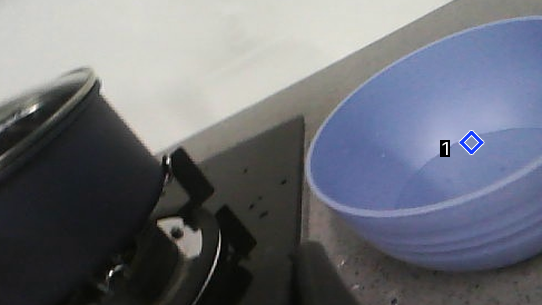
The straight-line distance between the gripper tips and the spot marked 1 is 232 mm.
